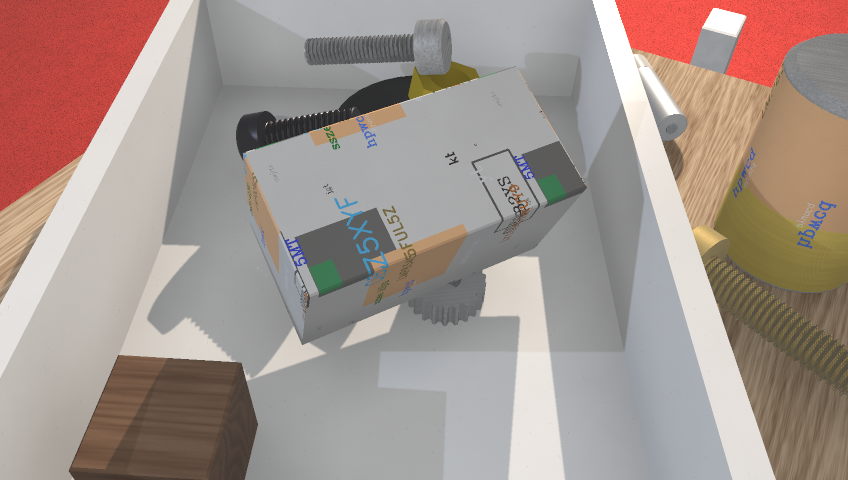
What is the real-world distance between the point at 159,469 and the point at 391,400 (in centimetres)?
10.6

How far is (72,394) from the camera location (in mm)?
288

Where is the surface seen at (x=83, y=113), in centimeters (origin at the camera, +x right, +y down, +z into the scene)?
(-87.6, -32.6, 186.4)

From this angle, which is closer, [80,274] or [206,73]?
[80,274]

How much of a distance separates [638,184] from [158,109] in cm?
24.0

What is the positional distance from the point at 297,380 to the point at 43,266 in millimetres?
114

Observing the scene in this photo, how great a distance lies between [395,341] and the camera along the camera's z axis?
34.1 cm

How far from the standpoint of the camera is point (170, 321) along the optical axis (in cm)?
34.6

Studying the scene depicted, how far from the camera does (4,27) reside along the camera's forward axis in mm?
2152

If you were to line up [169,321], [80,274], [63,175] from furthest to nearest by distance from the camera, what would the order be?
[63,175], [169,321], [80,274]

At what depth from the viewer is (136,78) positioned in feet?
1.187

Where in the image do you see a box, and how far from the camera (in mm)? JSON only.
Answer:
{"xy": [406, 199], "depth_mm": 283}

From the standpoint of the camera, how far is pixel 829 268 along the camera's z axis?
1.160 feet

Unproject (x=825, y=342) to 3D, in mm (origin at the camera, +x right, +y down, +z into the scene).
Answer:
(176, 45, 318)

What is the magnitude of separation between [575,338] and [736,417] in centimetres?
11.5

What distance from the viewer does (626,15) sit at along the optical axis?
229.3cm

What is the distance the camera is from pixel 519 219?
0.298 m

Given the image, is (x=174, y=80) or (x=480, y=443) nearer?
(x=480, y=443)
